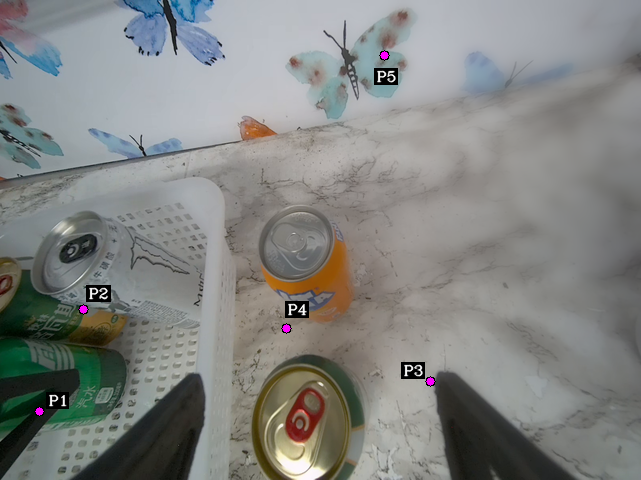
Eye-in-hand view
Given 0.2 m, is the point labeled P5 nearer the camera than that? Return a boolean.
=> false
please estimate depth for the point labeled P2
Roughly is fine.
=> 0.25 m
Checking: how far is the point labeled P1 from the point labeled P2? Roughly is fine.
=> 0.09 m
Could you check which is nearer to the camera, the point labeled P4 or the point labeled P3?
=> the point labeled P3
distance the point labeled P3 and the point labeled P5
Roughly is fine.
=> 0.33 m
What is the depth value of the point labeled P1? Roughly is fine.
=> 0.18 m
